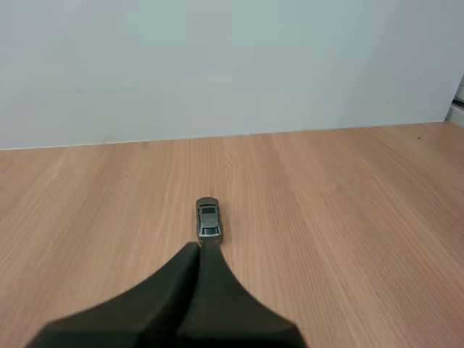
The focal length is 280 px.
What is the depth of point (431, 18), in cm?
40.0
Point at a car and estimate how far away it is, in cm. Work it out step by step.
Pixel: (208, 221)
Edges: (197, 220), (220, 220)
Size in the image = 220 - 197 = 23 px
Real size: about 2.3 cm
Depth = focal length * real size / size in the image = 280 * 2.3 / 23 = 28.0 cm
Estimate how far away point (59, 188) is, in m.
0.37
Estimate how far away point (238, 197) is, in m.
0.34
